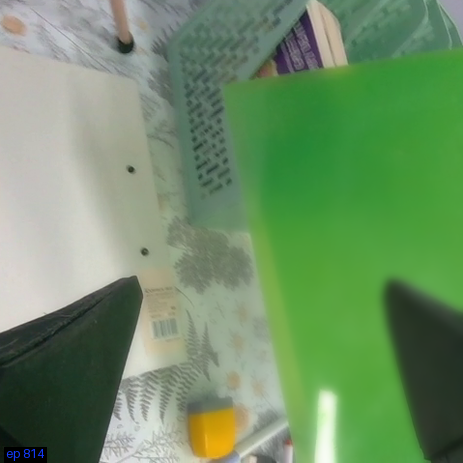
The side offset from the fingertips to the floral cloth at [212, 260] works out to 61 millimetres to the left.
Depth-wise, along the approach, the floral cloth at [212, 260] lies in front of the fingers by 208 millimetres.
